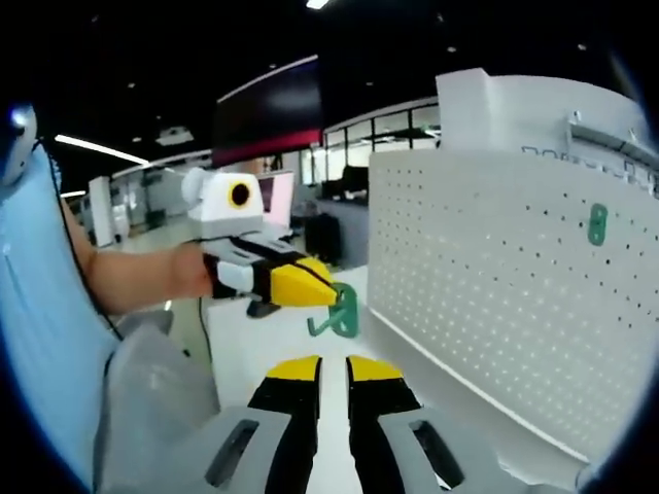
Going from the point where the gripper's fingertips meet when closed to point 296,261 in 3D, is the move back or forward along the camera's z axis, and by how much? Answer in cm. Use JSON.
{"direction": "forward", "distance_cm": 4.7}

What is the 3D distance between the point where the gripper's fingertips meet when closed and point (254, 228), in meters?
0.160

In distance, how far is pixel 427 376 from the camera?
0.324 m

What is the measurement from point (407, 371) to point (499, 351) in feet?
0.569

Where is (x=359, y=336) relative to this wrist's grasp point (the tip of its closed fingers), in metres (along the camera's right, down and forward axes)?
(0.047, 0.121, 0.320)

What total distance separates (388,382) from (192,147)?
5.841m

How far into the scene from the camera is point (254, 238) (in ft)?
0.710

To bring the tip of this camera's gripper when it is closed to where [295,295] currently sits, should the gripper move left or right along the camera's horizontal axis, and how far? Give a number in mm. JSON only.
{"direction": "left", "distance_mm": 38}

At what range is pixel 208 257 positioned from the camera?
174mm

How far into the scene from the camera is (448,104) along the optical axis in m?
1.934

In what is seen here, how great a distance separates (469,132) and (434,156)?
246.3 cm

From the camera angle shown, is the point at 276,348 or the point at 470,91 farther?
the point at 470,91

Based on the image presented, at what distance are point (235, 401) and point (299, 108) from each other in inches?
30.84

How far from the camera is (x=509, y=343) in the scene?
216mm

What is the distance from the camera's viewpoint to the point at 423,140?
310.8 centimetres

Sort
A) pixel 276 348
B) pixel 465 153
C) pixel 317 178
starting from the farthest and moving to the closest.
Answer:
pixel 317 178 → pixel 276 348 → pixel 465 153

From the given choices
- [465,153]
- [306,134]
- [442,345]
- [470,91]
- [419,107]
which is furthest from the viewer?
[419,107]

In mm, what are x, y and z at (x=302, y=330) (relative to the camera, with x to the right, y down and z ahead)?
(-69, 172, 468)

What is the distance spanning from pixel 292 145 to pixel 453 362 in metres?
0.727

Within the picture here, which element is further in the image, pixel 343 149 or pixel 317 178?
pixel 317 178

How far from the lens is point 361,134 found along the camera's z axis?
14.294ft

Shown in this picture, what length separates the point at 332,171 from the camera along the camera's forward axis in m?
5.597

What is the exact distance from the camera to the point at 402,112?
327.6 cm

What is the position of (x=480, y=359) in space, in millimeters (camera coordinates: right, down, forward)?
(237, 169, 262)

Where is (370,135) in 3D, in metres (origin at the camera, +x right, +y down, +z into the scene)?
(0.800, -2.568, 4.161)

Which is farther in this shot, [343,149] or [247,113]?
[343,149]

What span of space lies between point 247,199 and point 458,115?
9.218 feet
